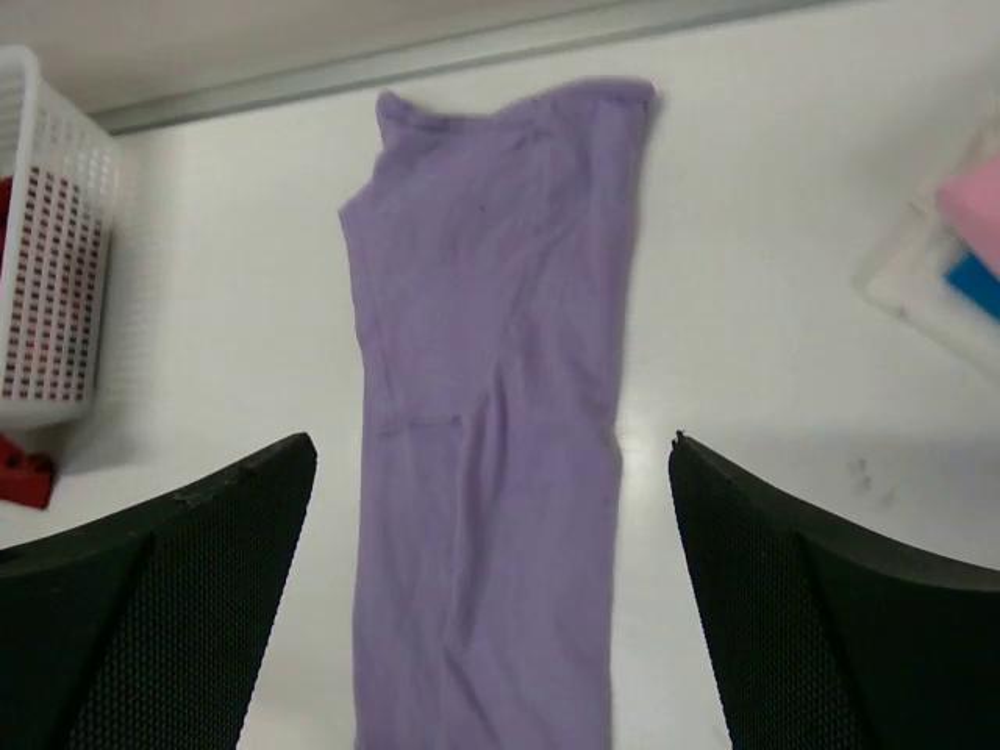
If I'm looking through this camera, how far away is the lavender cloth at 488,230?
=> 17.5 in.
gripper axis vs the lavender cloth at 488,230: inside 2 in? (yes/no)
=> No.
